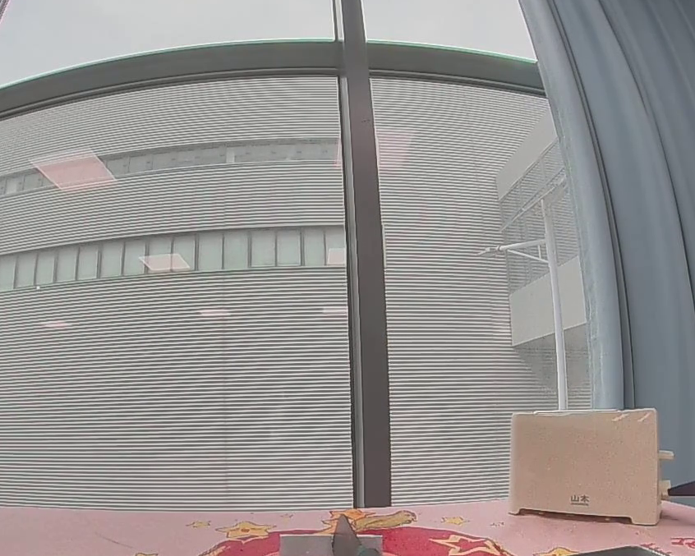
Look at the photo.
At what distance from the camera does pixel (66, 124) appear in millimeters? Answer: 1275 mm.
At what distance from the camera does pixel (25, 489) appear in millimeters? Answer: 923 mm.
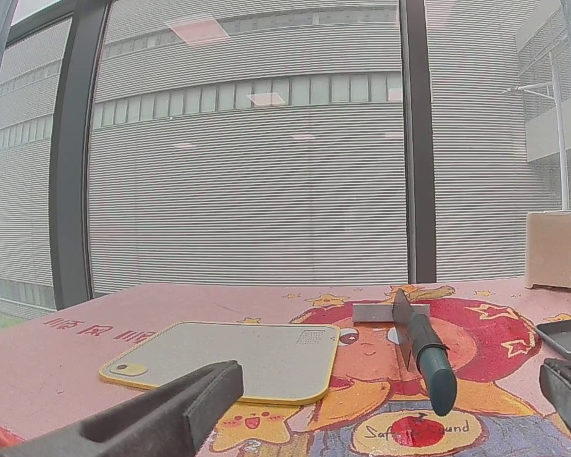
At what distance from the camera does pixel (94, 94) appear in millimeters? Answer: 1394 mm.
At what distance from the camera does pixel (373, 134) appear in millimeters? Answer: 1063 mm.
